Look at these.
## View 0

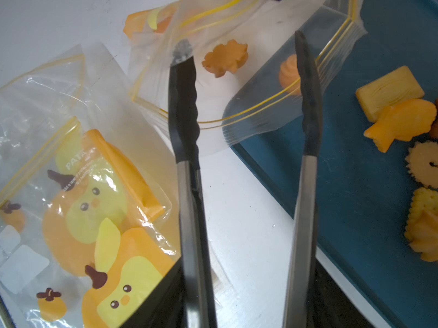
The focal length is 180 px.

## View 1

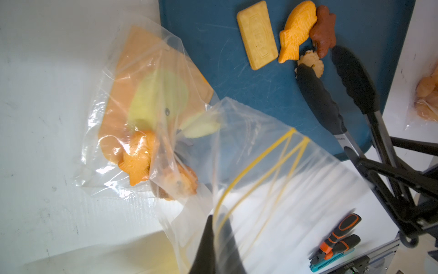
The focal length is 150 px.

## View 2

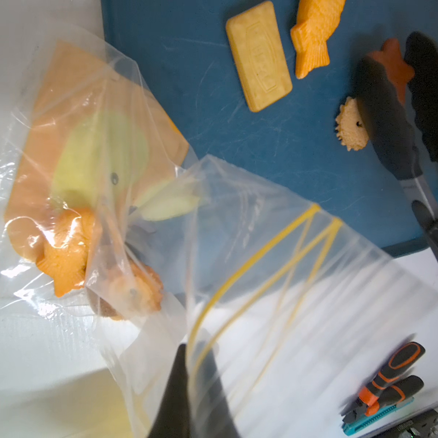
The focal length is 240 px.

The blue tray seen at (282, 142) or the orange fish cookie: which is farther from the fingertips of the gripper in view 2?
The blue tray
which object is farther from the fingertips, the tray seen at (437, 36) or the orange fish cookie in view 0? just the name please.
The tray
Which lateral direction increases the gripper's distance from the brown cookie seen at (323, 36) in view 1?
Left
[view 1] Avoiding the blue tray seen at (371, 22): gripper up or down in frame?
Down
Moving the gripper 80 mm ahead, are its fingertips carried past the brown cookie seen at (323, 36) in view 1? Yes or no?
No
